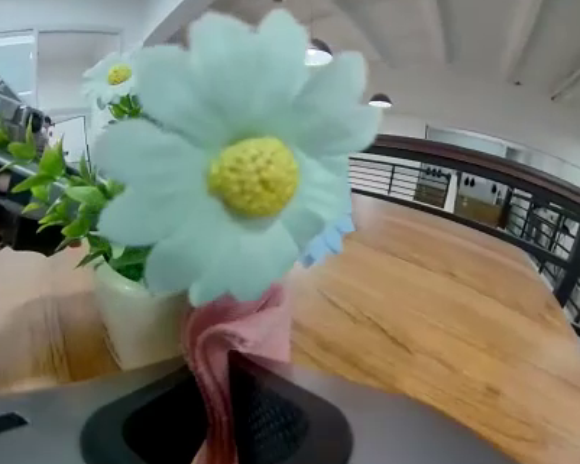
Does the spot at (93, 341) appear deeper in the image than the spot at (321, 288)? no
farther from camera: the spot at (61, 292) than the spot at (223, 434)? yes
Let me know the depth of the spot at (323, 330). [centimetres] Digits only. 17.7
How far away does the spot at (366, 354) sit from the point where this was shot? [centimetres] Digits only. 15.9
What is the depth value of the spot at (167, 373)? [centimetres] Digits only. 6.5
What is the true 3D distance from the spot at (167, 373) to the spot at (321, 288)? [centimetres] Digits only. 18.6
